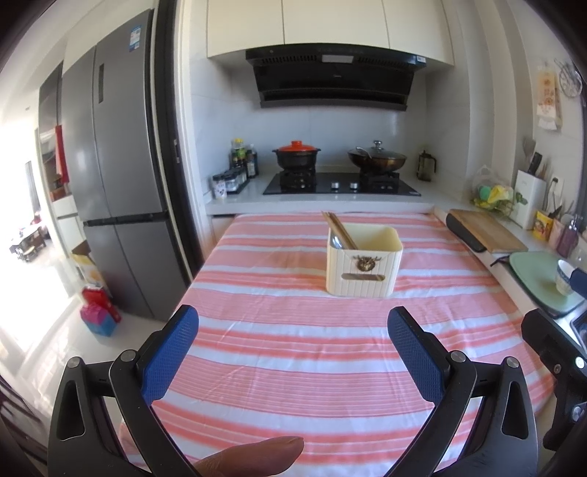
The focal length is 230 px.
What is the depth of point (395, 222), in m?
0.81
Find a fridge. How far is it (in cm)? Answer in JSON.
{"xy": [119, 188], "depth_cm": 87.2}
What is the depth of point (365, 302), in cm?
47.5
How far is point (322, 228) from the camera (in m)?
0.80
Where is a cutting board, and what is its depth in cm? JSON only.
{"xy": [486, 229], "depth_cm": 58.3}
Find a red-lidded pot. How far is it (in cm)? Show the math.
Position in the image: (298, 156)
Edge pixels: (276, 155), (316, 155)
Size in the image = 316 - 276 = 40 px
True size: about 19.9 cm
Depth = focal length * true size / size in the image = 230 * 19.9 / 40 = 114.4 cm
